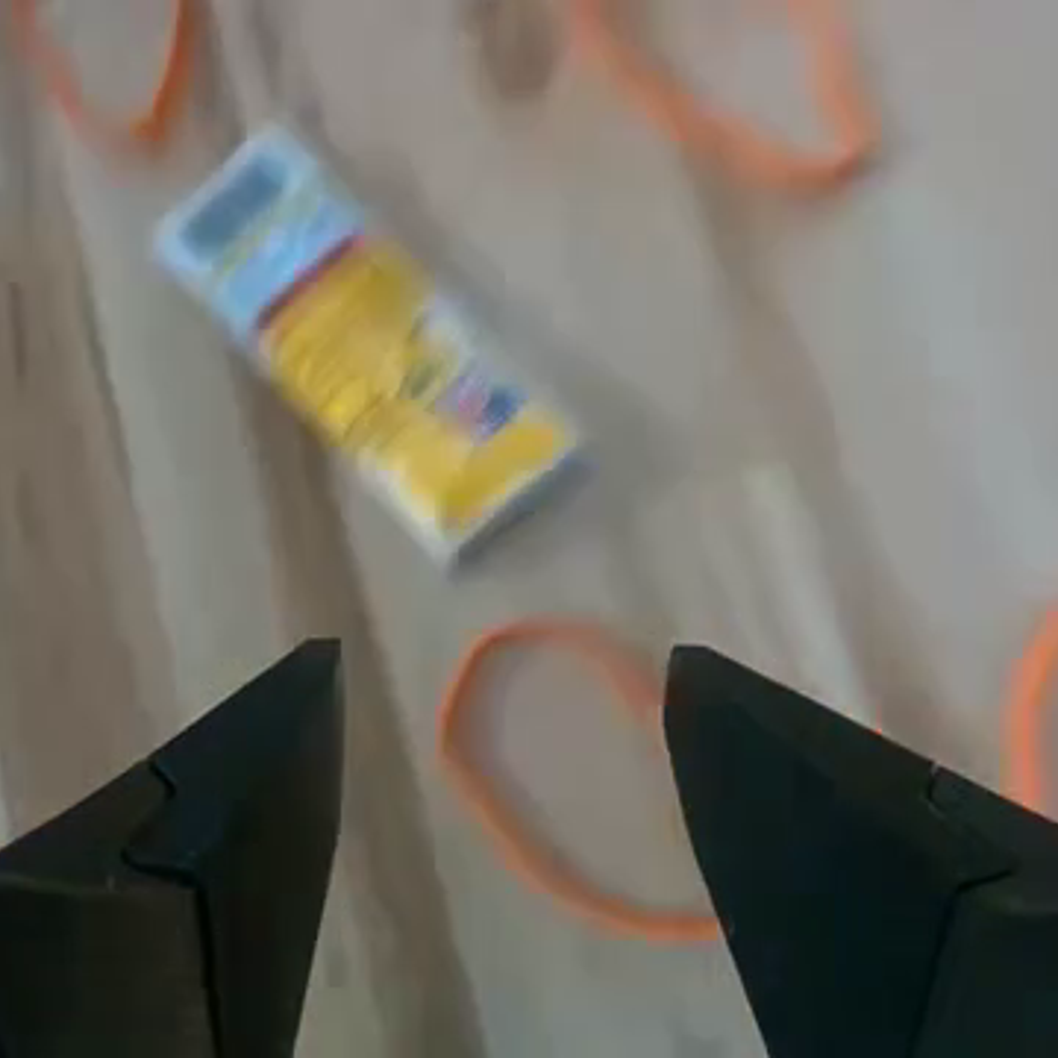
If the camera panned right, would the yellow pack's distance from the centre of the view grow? yes
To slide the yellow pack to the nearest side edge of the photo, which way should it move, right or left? left
